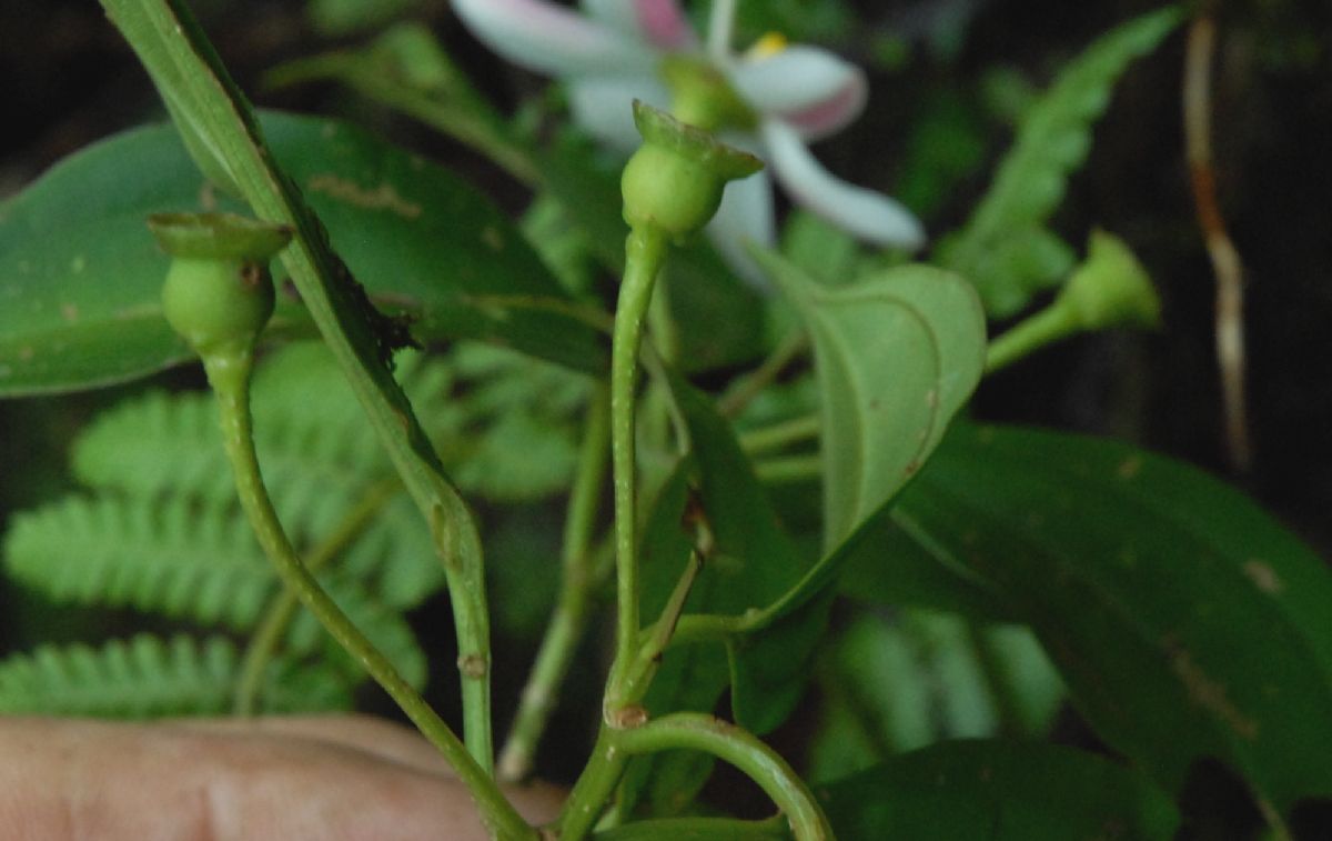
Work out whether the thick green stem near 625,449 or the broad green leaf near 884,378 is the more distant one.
The broad green leaf
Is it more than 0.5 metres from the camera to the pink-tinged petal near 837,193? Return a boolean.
False
